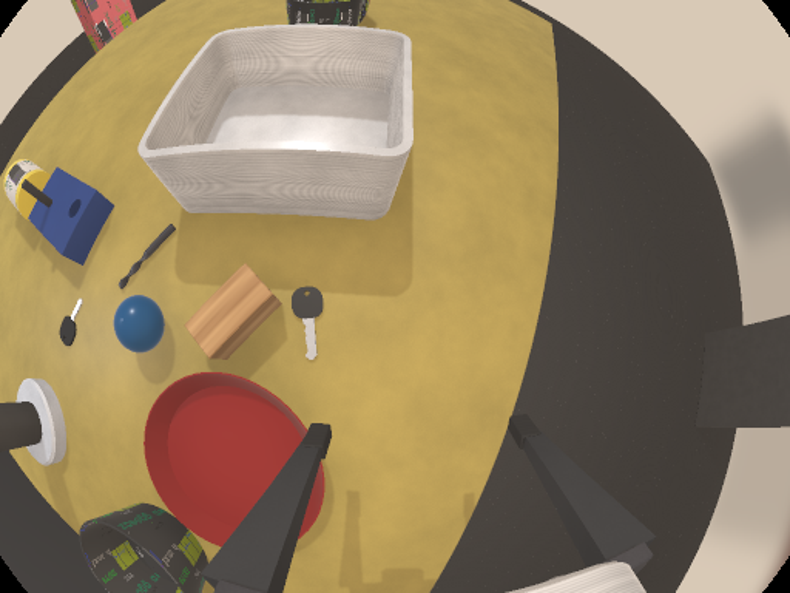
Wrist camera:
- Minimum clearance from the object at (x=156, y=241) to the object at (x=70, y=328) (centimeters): 5.7
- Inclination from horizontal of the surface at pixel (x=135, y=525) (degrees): 82
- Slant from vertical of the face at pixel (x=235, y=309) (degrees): 90
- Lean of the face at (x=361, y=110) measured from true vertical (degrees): 90
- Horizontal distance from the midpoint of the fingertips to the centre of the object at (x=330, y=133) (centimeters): 24.3
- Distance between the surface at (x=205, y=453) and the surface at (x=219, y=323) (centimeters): 10.2
